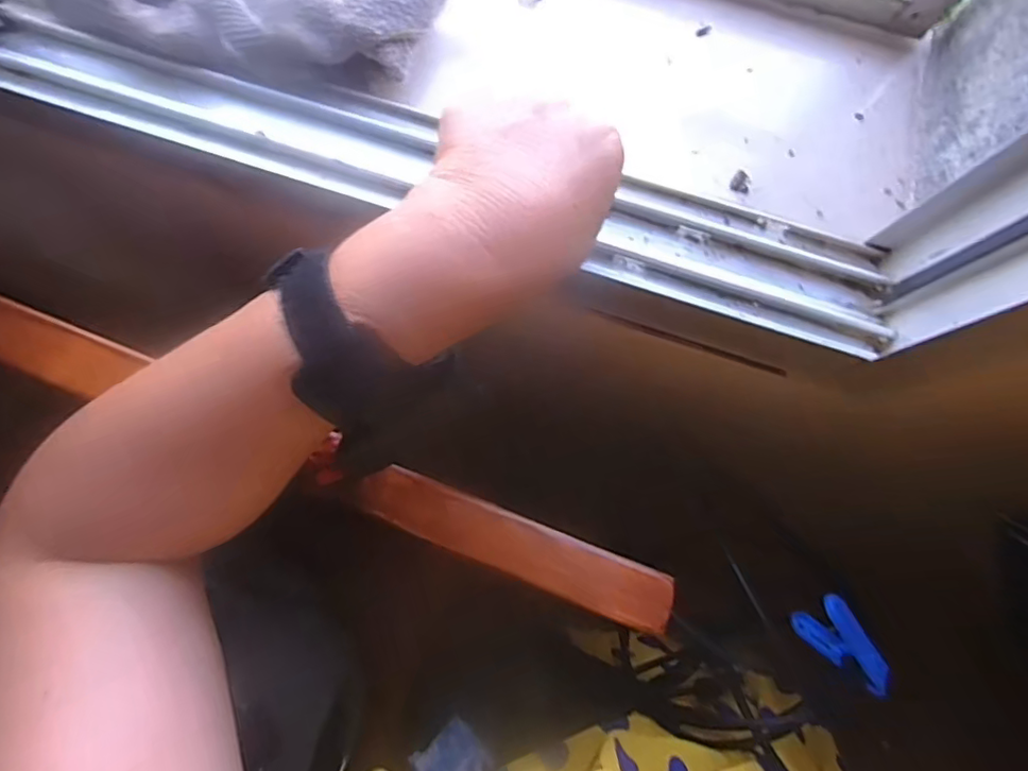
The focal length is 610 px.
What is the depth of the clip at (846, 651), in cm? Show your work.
Opposite edges: (797, 611), (884, 697)
Actual size ≈ 7.5 cm
Size in pixels = sqrt((884 - 797)^2 + (697 - 611)^2) = 122 px
Depth = focal length * actual size / size in pixels = 610 * 7.5 / 122 = 37.5 cm
